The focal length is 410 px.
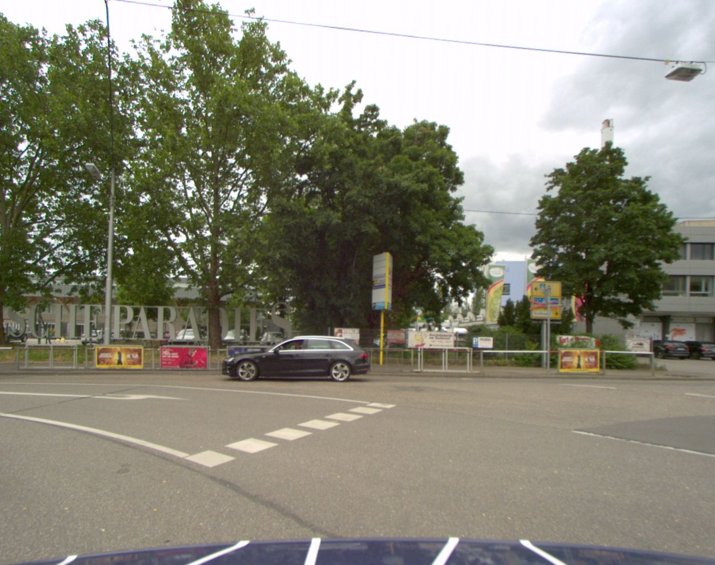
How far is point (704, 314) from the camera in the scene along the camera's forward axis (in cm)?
4385

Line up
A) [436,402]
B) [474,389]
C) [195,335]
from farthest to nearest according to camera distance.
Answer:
[195,335] > [474,389] > [436,402]

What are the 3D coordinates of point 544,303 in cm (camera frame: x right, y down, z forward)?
(855, 108, 2003)

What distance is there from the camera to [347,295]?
2006 centimetres

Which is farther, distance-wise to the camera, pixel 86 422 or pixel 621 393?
pixel 621 393

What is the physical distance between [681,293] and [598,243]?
96.4ft

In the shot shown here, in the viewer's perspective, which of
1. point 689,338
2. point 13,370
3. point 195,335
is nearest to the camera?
point 13,370

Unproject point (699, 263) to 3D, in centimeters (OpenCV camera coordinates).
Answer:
(3192, -145, 4269)

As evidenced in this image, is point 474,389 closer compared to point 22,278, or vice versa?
point 474,389

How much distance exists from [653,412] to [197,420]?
9.44 m

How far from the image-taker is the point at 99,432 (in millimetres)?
5723

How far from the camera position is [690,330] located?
4481cm

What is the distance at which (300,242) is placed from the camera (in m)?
17.9

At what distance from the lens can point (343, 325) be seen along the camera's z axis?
831 inches

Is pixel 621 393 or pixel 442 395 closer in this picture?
pixel 442 395

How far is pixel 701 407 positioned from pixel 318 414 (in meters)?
9.11

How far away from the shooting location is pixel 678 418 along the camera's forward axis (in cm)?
862

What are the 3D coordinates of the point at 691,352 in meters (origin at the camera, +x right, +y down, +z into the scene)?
(28.54, 6.31, 37.84)

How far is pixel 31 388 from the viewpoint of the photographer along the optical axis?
1003cm

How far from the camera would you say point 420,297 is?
68.2ft

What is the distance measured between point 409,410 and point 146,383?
8.58 m

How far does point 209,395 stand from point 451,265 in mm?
12440

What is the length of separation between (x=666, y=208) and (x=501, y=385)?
1387cm
